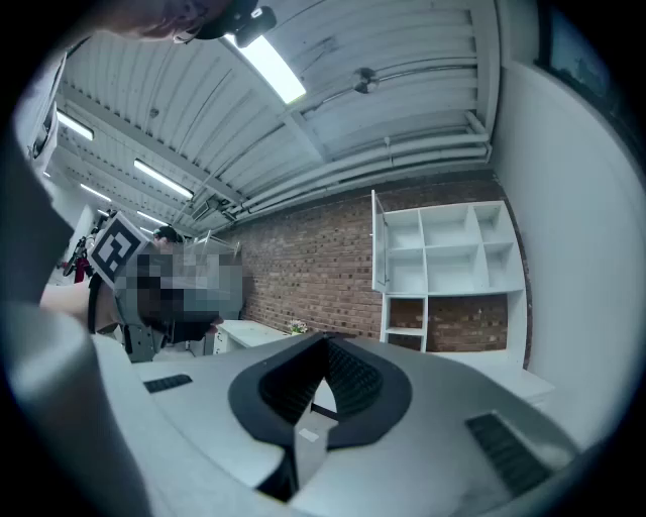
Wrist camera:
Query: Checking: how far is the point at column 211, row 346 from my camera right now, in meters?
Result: About 1.601 m.
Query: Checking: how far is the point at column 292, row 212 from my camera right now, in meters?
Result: About 2.254 m.
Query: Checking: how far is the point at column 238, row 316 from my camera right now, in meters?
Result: About 2.136 m.
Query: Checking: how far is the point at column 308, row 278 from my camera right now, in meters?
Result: About 1.737 m.
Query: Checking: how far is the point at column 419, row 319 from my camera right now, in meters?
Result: About 1.069 m.
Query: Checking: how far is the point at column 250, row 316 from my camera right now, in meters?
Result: About 2.021 m.
